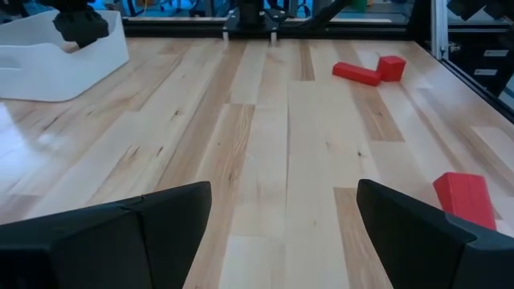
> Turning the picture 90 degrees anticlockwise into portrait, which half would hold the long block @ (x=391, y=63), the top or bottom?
top
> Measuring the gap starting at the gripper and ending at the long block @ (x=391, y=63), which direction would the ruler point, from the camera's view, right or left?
right
